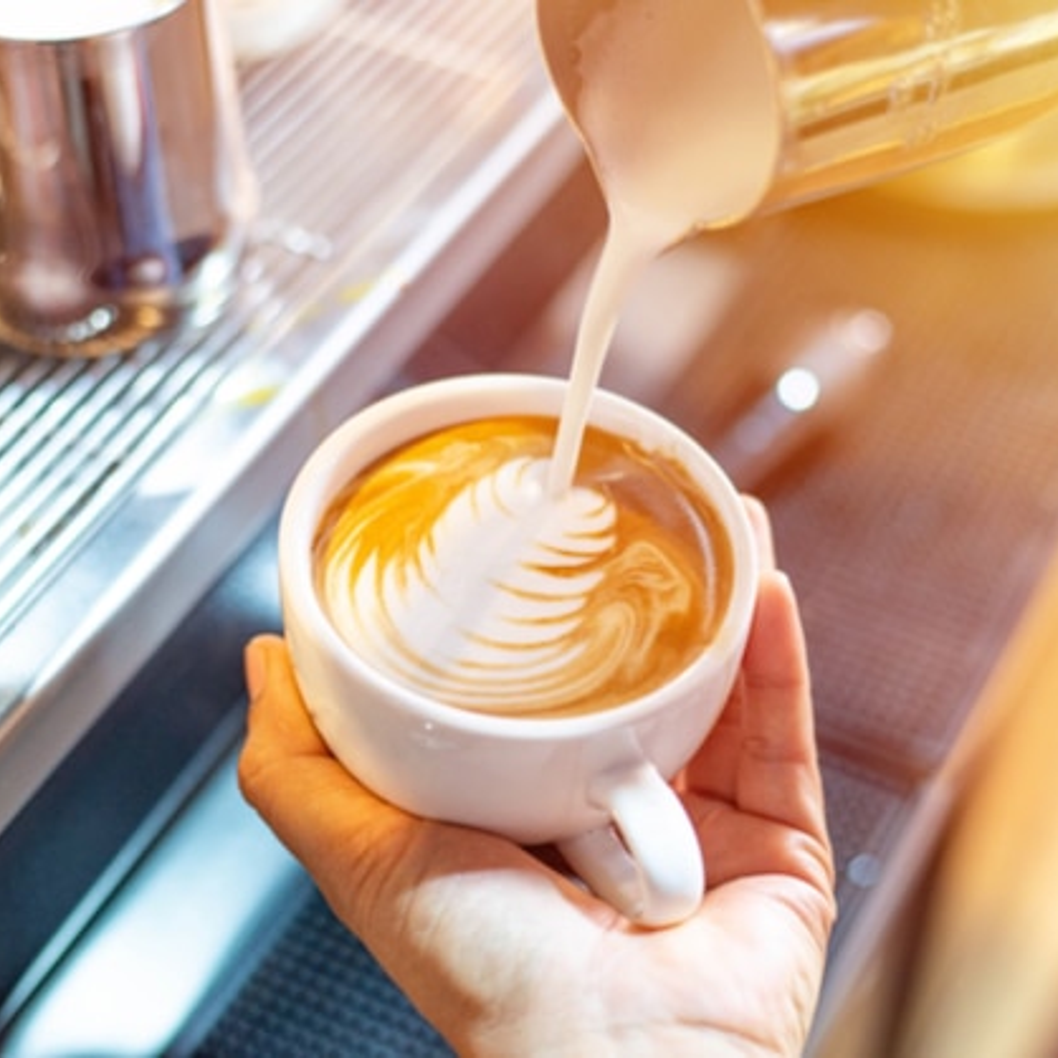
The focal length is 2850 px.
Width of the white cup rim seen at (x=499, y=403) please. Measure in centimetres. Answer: 9.6 cm or so.
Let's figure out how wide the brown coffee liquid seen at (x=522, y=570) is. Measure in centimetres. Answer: That'd be about 8.4 cm.
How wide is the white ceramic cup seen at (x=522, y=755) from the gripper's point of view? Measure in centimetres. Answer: Best guess: 8.9 cm.
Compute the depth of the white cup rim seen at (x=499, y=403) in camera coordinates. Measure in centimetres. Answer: That's 60.8 cm.
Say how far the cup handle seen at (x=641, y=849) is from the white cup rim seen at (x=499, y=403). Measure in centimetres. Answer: Close to 11.5 cm.
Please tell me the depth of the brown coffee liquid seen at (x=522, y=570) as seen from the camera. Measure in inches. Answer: 22.9 in, roughly.
